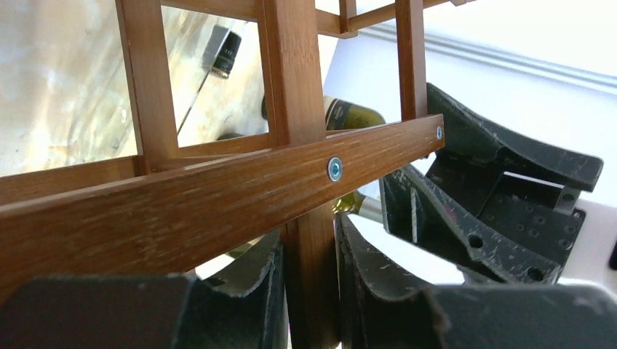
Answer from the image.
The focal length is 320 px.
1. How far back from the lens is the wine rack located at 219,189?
74 mm.
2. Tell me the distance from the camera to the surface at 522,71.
797 mm.
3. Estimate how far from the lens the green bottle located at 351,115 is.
508 mm.
